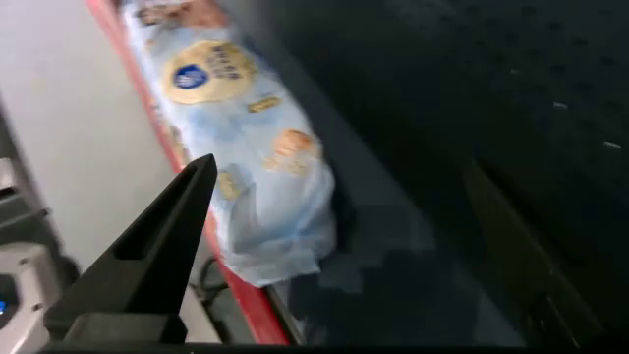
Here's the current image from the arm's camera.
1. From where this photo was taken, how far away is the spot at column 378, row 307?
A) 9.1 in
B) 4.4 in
A) 9.1 in
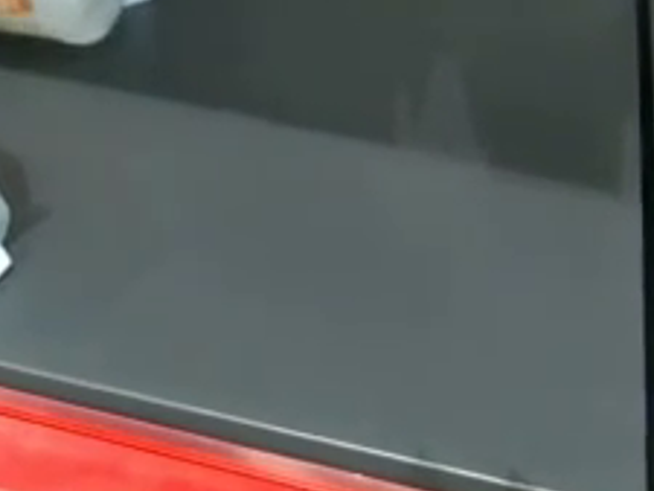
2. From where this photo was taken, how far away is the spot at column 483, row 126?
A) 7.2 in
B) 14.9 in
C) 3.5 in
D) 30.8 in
B) 14.9 in
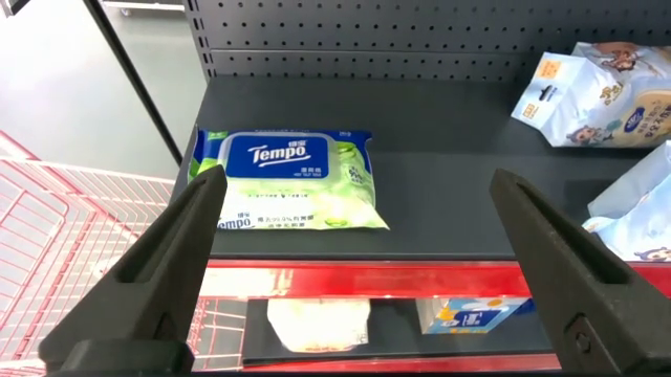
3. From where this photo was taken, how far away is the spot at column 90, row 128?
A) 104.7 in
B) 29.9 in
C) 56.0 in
C) 56.0 in
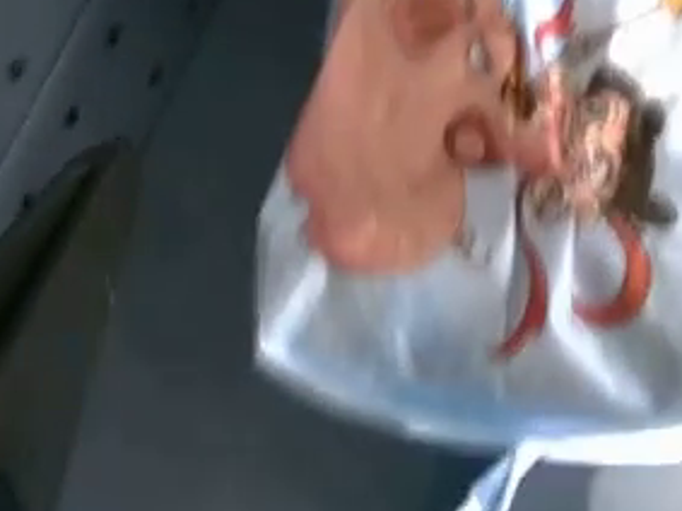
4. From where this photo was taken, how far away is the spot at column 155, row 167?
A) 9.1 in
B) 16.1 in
A) 9.1 in
